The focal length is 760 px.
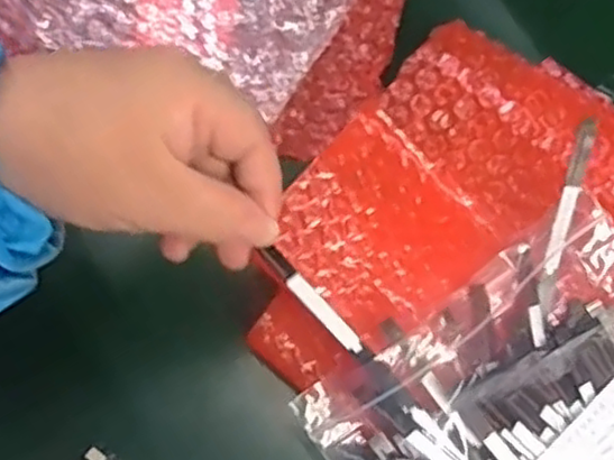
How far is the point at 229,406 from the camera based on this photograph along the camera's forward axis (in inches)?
18.83

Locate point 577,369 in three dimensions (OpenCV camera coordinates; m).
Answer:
(0.115, 0.060, 0.317)

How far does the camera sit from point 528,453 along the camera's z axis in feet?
0.979

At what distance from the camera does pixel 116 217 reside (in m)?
0.234

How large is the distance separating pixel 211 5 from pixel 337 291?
164 millimetres

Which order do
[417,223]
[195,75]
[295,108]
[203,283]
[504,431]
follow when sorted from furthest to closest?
1. [203,283]
2. [295,108]
3. [417,223]
4. [504,431]
5. [195,75]

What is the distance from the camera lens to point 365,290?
1.046 ft

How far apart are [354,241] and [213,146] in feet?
0.311

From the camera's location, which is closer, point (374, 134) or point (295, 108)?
point (374, 134)

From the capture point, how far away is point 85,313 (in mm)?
441

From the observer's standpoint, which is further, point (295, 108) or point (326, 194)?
point (295, 108)

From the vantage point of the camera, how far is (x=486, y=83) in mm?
342

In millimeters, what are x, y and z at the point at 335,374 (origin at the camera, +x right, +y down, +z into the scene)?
(12, 61, 316)

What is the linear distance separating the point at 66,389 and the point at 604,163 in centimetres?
31.9

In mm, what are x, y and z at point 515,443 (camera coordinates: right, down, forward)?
(84, 86, 298)

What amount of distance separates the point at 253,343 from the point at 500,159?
0.447 ft

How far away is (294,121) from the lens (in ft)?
1.208

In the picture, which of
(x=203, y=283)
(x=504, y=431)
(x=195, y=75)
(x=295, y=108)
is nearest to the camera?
(x=195, y=75)

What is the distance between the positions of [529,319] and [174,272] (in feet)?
0.724

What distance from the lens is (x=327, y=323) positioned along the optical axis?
0.273 metres

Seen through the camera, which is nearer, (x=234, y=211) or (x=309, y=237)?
(x=234, y=211)

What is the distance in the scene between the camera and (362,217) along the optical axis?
1.056 ft

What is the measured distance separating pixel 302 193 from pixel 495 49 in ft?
0.379
